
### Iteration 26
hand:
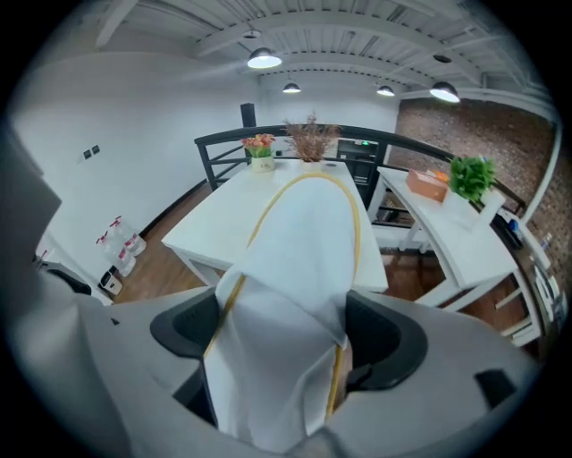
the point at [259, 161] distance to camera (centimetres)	66.7
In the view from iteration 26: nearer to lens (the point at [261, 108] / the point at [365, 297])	point at [365, 297]

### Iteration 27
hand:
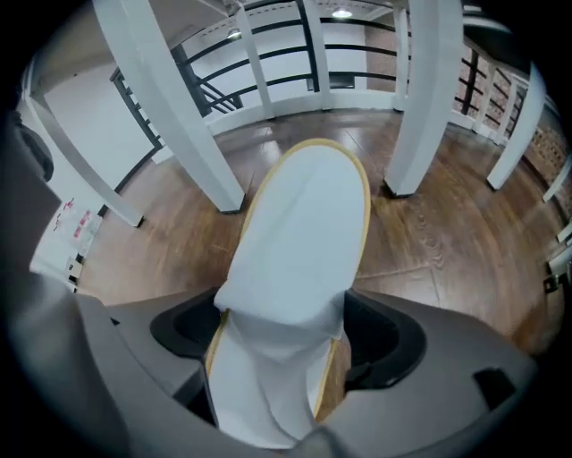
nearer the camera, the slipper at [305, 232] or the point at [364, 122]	slipper at [305, 232]
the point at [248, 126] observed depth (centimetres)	73.3
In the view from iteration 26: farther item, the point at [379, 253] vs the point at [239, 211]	point at [239, 211]
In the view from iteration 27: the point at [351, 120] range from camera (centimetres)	51.9
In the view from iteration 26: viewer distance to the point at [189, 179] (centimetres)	238.1
